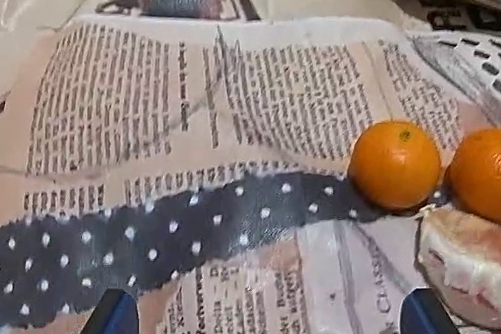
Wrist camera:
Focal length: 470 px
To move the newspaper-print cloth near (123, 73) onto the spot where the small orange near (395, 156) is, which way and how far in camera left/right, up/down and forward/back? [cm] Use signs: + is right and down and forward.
(10.8, 3.7, -3.2)
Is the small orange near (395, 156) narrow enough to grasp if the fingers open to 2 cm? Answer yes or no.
No
